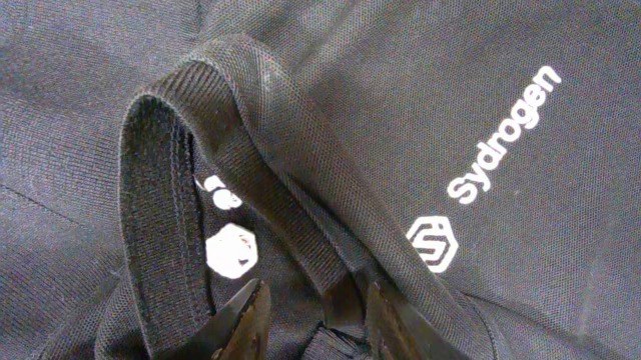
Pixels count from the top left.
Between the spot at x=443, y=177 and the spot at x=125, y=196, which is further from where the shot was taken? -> the spot at x=443, y=177
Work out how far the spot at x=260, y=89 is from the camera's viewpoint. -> 96 mm
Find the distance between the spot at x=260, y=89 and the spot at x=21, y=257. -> 98 mm
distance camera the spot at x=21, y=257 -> 107 mm
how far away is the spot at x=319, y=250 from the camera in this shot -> 112 mm
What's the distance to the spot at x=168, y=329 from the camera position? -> 102 mm
